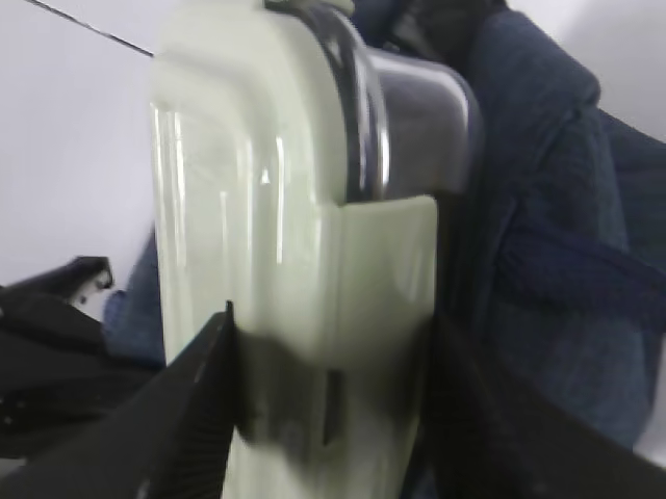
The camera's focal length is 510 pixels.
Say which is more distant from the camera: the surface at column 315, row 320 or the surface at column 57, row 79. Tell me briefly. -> I'd go with the surface at column 57, row 79.
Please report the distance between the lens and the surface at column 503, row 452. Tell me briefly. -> Close to 66 mm.
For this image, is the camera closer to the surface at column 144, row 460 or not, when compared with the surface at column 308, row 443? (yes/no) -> yes
